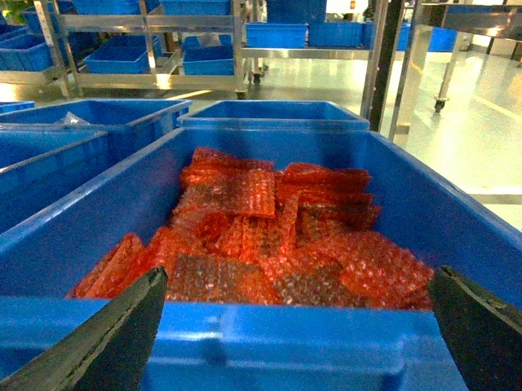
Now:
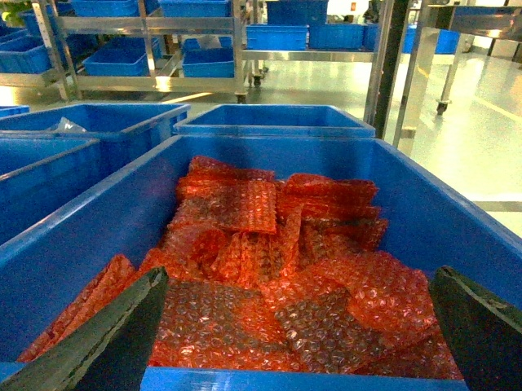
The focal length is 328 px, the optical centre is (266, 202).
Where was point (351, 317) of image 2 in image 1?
[342, 286]
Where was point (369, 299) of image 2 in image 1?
[359, 270]
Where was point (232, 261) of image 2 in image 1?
[234, 240]
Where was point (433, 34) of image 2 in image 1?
[426, 32]
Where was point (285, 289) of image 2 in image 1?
[282, 263]
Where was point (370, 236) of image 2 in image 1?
[364, 222]
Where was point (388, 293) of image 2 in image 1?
[376, 265]
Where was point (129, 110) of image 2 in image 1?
[132, 105]
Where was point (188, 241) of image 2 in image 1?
[192, 223]
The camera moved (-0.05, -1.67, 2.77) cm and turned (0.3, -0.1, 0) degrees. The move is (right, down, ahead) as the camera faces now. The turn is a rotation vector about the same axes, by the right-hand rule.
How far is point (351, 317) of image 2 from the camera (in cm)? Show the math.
In image 1: (342, 286)
Lens distortion: small
Corrected for the turn = (342, 286) rotated by (-0.3, 0.1, 0) degrees = (343, 288)
Parallax in y = 288 - 317 = -29 px
Pixels from centre = 288 - 202 = 86 px
Depth = (focal length × move down - pixels from centre × move ahead) / parallax = (328 × (-1.67) - 86 × 2.77) / (-29) = (-547.76 - 238.22) / (-29) = -785.98 / (-29) = 27.1 cm
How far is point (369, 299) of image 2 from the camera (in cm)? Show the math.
In image 1: (359, 270)
Lens distortion: small
Corrected for the turn = (359, 270) rotated by (-0.3, 0.1, 0) degrees = (360, 272)
Parallax in y = 272 - 299 = -27 px
Pixels from centre = 272 - 202 = 70 px
Depth = (focal length × move down - pixels from centre × move ahead) / parallax = (328 × (-1.67) - 70 × 2.77) / (-27) = (-547.76 - 193.9) / (-27) = -741.66 / (-27) = 27.5 cm
